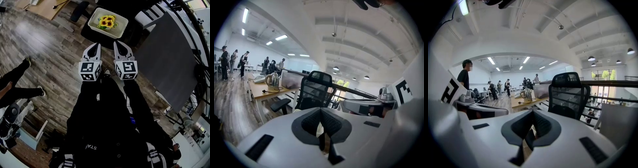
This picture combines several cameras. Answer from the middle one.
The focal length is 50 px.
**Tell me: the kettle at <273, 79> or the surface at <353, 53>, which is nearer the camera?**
kettle at <273, 79>

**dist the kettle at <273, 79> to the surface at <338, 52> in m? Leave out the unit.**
5.08

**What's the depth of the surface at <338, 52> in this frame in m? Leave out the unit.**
4.06

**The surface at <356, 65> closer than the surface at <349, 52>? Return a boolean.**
false

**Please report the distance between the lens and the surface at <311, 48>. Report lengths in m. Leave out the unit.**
2.39

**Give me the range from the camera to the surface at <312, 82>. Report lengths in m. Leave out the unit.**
0.72

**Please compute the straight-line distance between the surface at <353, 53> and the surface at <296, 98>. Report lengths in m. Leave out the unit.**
4.97

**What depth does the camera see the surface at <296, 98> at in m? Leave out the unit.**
1.00

